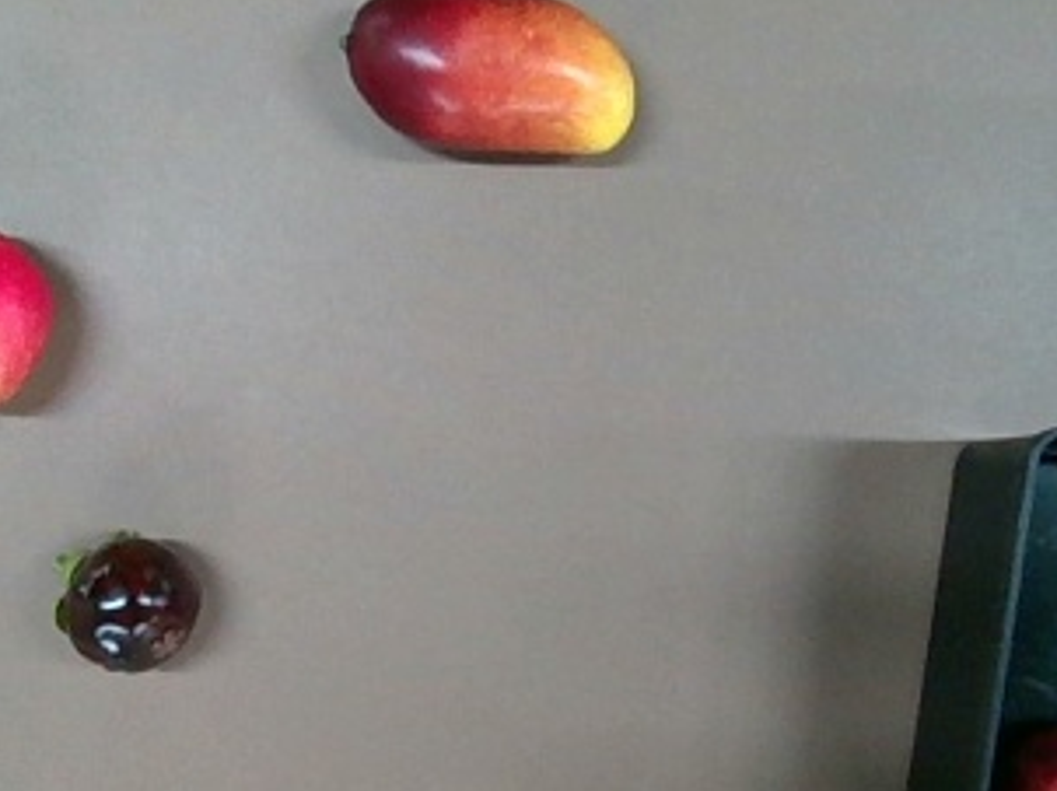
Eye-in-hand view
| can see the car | False |
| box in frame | True |
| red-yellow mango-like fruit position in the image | (491, 75) |
